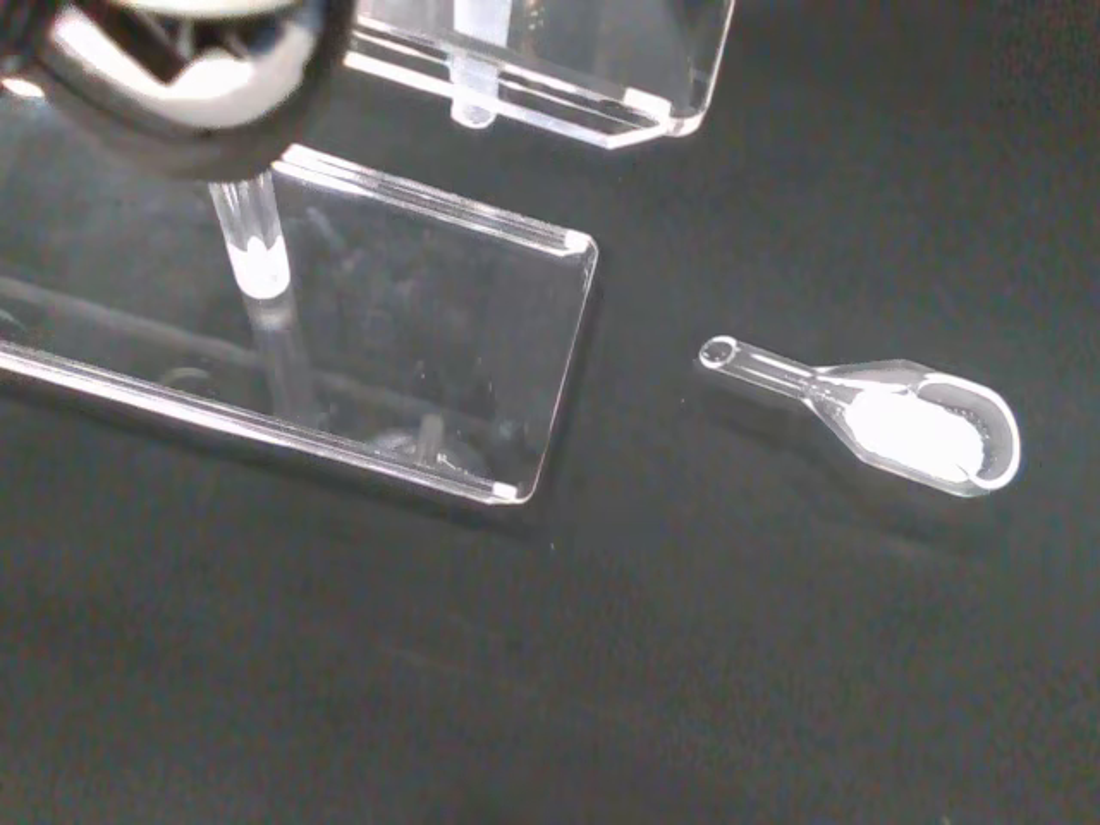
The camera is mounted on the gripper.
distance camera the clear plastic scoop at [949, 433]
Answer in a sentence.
In camera coordinates, the clear plastic scoop at [949, 433] has a depth of 347 millimetres.
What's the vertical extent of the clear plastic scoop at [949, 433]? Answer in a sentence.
In this pose, the height of the clear plastic scoop at [949, 433] is 22 millimetres.
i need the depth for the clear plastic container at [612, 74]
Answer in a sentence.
Relative to the camera, the clear plastic container at [612, 74] sits at a depth of 158 millimetres.
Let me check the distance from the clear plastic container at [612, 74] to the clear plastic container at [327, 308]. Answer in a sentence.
The actual distance between the clear plastic container at [612, 74] and the clear plastic container at [327, 308] is close to 194 millimetres.
